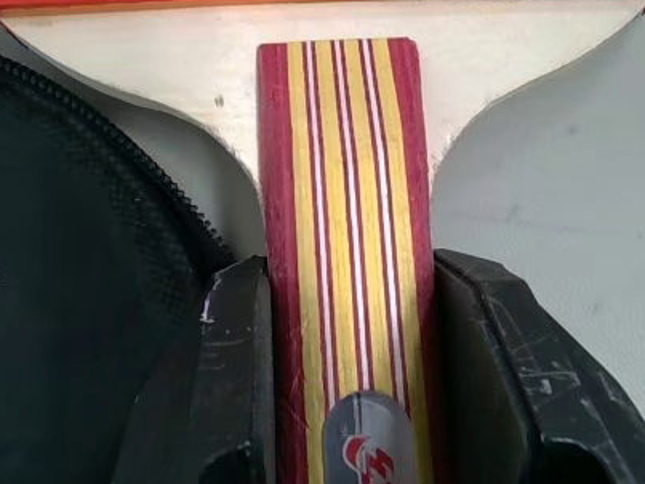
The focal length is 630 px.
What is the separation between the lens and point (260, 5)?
4.30 inches

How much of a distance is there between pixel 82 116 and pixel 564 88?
98mm

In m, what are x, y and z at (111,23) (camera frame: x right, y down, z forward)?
(-0.038, -0.039, 0.108)

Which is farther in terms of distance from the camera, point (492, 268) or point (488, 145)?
point (488, 145)

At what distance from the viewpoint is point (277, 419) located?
8.7 centimetres

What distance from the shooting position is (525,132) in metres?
0.129

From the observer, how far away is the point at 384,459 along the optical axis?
8.5 centimetres

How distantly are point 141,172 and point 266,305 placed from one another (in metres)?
0.048

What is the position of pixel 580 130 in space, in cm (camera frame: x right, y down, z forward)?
(5.2, -2.3, 12.9)

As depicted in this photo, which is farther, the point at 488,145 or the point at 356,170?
the point at 488,145

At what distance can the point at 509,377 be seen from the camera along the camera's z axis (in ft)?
0.226

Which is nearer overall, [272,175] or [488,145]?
[272,175]

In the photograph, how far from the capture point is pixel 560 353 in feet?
0.232

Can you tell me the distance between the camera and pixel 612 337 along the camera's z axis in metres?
0.123

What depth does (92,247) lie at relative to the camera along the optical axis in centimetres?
11.5

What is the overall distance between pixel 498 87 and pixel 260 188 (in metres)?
0.045

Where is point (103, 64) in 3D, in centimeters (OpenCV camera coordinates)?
(-3.9, -3.1, 10.7)

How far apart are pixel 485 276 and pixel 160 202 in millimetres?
62

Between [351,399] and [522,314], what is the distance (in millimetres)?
25

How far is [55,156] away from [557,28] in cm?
9.6

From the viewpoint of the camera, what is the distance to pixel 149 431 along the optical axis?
0.063m
